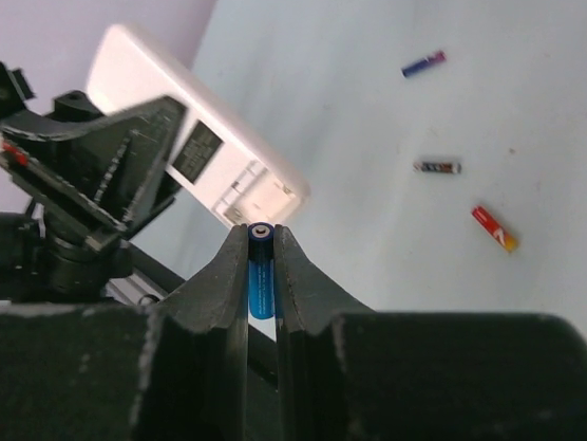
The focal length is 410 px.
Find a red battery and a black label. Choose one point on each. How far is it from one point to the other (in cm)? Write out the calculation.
Red battery: at (508, 242), depth ≈ 31.5 cm
Black label: at (203, 144), depth ≈ 21.2 cm
Offset across the image ≈ 22.8 cm
Depth offset = 31.5 − 21.2 = 10.3 cm
Total distance = √(offset across the image² + depth offset²) = √(22.8² + 10.3²) = 25.0 cm
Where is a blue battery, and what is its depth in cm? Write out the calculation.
Position in the image: (262, 263)
Opposite edges: (260, 222), (261, 318)
Span in pixels = √((261 − 260)² + (318 − 222)²) = 96 px
Actual span ≈ 3.3 cm
Distance = focal length × actual span ÷ span in pixels = 410 × 3.3 ÷ 96 = 14.1 cm
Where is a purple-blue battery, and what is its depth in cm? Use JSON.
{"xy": [437, 57], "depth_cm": 40.4}
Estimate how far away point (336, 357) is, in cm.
4.2
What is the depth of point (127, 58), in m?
0.204
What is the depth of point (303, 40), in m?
0.566
